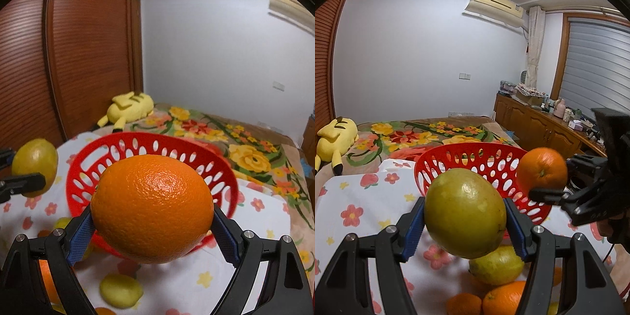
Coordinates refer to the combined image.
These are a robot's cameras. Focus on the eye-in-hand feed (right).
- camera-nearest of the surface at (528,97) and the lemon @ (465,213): The lemon @ (465,213).
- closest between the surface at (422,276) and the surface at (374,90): The surface at (422,276).
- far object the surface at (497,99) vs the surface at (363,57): The surface at (497,99).
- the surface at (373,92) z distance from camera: 1.48 m.
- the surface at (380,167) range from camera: 0.57 m.
